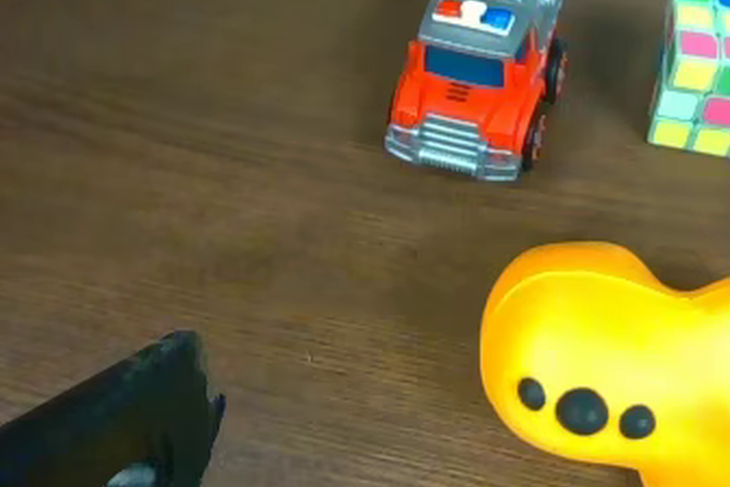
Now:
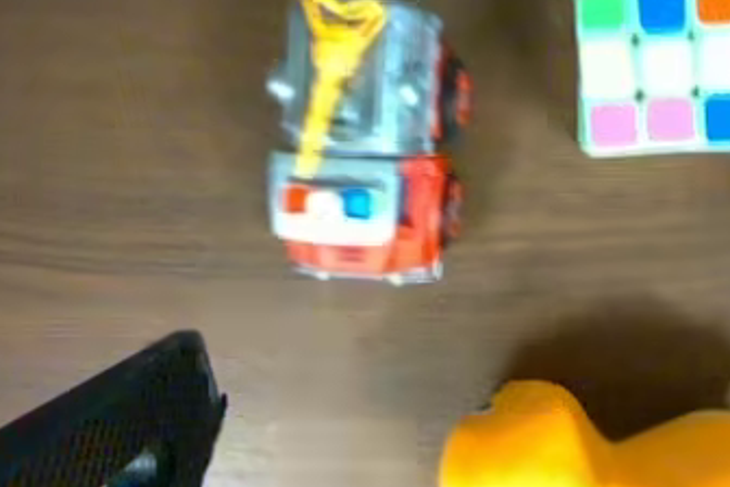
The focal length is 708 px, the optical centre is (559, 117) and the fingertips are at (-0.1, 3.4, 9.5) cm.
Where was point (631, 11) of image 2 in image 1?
out of view
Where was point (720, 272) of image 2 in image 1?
out of view
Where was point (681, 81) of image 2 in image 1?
out of view
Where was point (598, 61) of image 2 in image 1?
[689, 15]
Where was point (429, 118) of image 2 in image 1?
[551, 28]
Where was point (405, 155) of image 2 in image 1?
[535, 22]
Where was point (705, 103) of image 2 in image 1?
out of view
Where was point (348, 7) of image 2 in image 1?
out of view
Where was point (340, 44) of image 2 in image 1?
out of view
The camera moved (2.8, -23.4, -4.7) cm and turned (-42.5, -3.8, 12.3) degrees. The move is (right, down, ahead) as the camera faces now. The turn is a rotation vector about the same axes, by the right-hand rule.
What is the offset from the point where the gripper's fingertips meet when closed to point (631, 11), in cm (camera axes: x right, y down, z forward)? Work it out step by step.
Same point in image 1: out of view, so can't triangulate
Estimated depth ≈ 24.1 cm
Right of the camera = (x - centre x) · depth / focal length = (631 - 559) · 24.1 / 708 = 2.5 cm
Down from the camera = (y - centre y) · depth / focal length = (11 - 117) · 24.1 / 708 = -3.6 cm
Offset = (right, down, depth) - fingertips = (2.5, -3.6, 24.1) - (-0.1, 3.4, 9.5) = (2.6, -7.0, 14.6) cm
Would closing now pinch that exact spot? no
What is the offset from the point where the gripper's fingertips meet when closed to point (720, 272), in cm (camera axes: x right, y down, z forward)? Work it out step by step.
Same point in image 1: out of view, so can't triangulate
Estimated depth ≈ 29.0 cm
Right of the camera = (x - centre x) · depth / focal length = (720 - 559) · 29.0 / 708 = 6.6 cm
Down from the camera = (y - centre y) · depth / focal length = (272 - 117) · 29.0 / 708 = 6.3 cm
Offset = (right, down, depth) - fingertips = (6.6, 6.3, 29.0) - (-0.1, 3.4, 9.5) = (6.7, 2.9, 19.5) cm
Would closing now pinch that exact spot? no
